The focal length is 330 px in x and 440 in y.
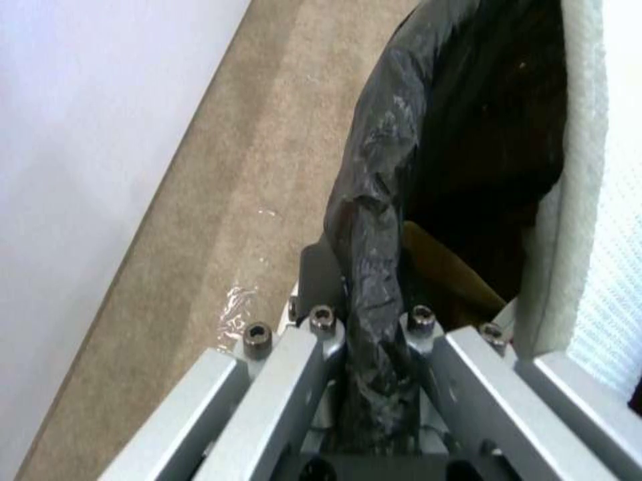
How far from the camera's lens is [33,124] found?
1.244 feet

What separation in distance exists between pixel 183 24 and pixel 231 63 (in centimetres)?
20.2

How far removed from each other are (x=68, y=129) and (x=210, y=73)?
39.6 cm

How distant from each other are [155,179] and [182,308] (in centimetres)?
20.5

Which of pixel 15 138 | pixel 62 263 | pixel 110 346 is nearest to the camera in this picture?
pixel 15 138

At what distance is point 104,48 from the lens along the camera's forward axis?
0.461 meters

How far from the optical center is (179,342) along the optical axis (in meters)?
0.525

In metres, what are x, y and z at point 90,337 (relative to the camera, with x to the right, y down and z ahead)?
(-0.365, 0.118, 0.518)

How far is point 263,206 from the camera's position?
2.128ft

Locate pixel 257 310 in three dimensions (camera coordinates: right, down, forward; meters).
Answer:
(-0.106, 0.092, 0.556)

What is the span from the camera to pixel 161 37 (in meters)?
0.576

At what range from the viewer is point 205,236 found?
609mm

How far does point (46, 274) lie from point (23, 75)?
187 mm

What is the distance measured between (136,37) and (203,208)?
237 mm

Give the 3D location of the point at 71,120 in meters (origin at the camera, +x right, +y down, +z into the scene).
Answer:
(-0.325, -0.115, 0.426)

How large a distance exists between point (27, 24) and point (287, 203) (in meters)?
0.411

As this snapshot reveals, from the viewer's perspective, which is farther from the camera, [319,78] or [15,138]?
[319,78]

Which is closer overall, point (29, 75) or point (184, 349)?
point (29, 75)

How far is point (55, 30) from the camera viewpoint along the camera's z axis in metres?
0.388

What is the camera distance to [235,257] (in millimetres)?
596

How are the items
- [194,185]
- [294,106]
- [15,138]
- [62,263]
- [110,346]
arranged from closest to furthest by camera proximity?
[15,138]
[62,263]
[110,346]
[194,185]
[294,106]

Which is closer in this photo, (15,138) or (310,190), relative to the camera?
(15,138)

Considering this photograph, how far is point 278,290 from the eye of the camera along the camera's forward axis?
1.885ft
